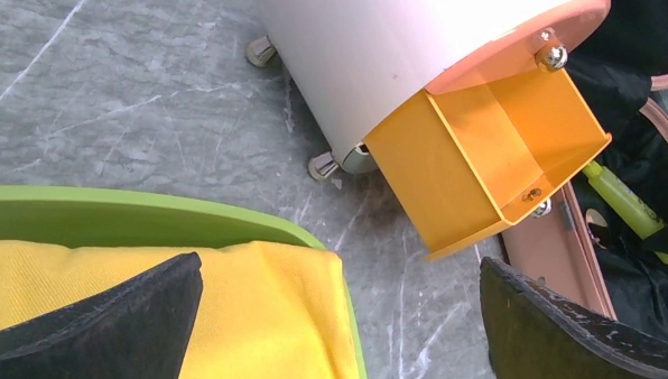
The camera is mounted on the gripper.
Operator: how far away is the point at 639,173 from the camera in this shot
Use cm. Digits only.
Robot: 76.1
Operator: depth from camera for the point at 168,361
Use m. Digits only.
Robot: 0.125
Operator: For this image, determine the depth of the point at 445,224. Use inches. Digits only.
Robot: 13.2
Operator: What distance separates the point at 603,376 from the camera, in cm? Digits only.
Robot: 7.2
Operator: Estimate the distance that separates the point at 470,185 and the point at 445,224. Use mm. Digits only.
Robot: 37
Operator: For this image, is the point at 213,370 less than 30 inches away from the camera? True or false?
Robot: true
